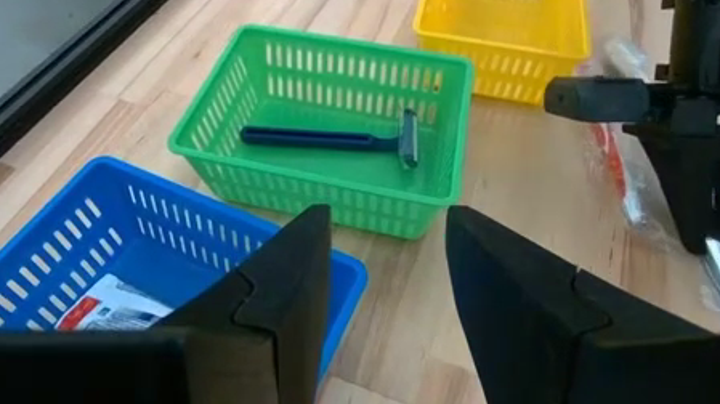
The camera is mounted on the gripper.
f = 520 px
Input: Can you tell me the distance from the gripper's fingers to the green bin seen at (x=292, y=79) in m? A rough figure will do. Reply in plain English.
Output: 0.26 m from the fingertips.
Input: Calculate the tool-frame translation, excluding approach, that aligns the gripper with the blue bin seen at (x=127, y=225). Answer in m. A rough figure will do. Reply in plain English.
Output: Go 0.13 m to the left and 0.08 m down.
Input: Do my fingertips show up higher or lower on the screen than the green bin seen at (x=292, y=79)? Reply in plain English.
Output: The fingertips are lower in the picture.
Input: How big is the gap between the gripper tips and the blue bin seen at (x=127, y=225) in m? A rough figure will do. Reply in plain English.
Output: 0.22 m, roughly.
